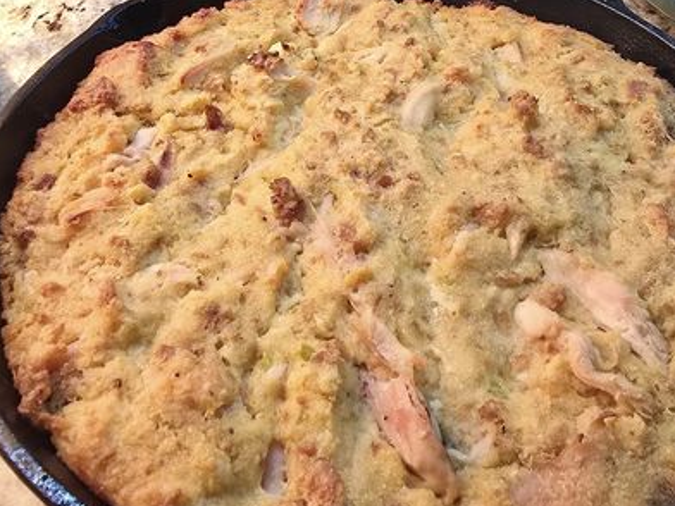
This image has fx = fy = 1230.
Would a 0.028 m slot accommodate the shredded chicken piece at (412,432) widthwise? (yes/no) Yes.
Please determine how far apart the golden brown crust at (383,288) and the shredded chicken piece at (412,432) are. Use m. 0.063
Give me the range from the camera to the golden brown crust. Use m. 0.473
